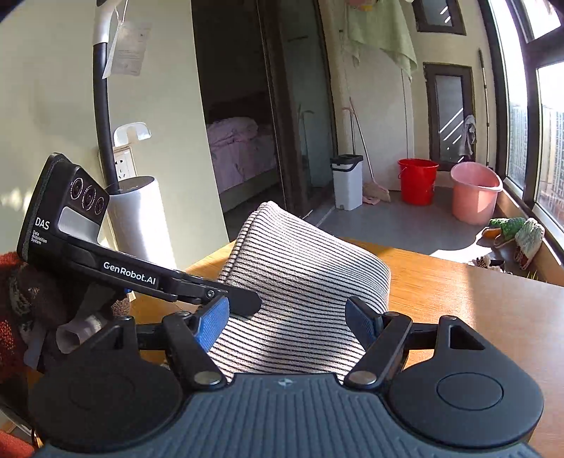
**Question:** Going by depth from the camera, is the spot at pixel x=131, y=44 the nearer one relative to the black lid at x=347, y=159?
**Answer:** yep

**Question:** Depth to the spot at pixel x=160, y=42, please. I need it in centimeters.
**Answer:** Approximately 56.1 cm.

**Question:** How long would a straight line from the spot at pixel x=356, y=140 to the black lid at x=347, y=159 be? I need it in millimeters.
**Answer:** 448 mm

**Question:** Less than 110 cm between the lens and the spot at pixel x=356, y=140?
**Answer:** nope

